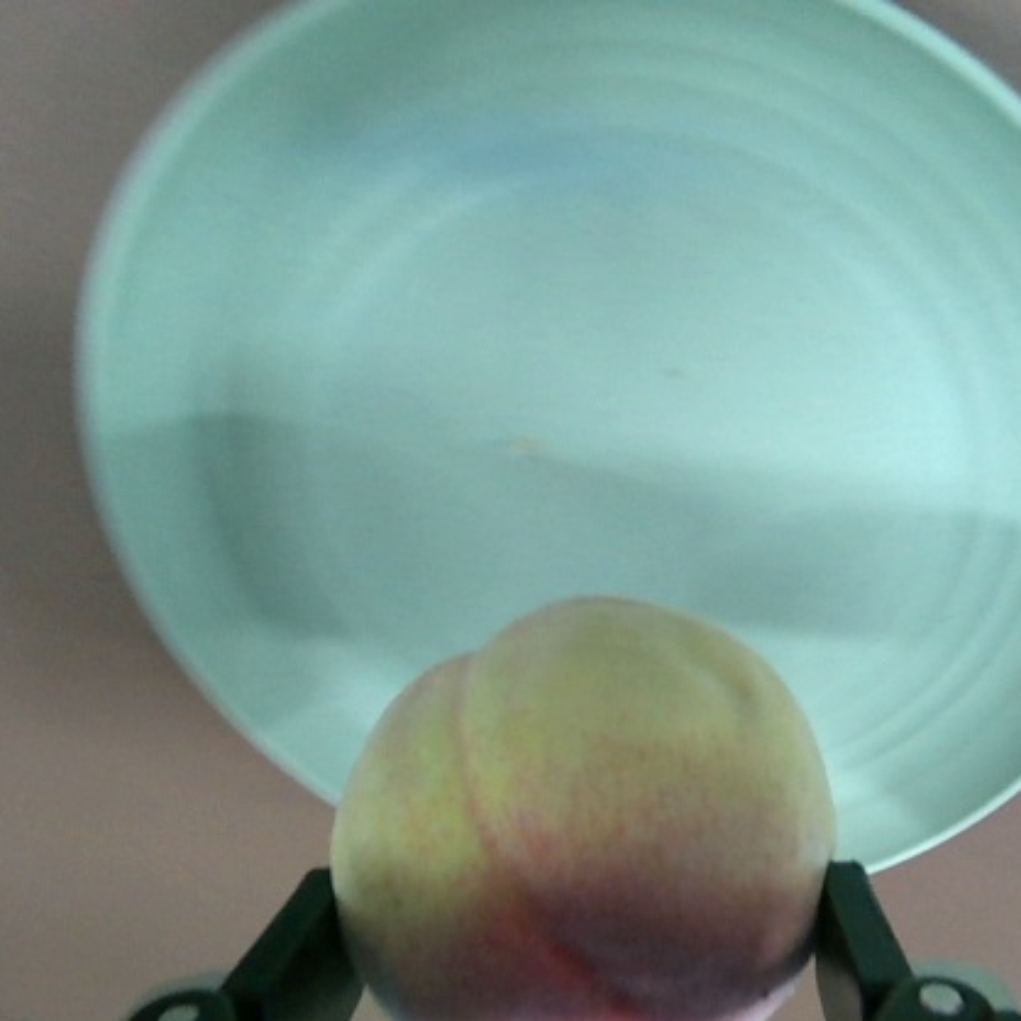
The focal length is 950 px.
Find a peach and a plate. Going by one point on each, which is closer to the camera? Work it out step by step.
Peach: pixel (584, 831), depth ~ 12.6 cm
Plate: pixel (726, 311), depth ~ 19.0 cm
Comparison: 12.6 < 19.0
Closer: peach
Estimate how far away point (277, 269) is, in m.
0.192
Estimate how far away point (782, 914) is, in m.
0.132
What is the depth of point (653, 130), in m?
0.173
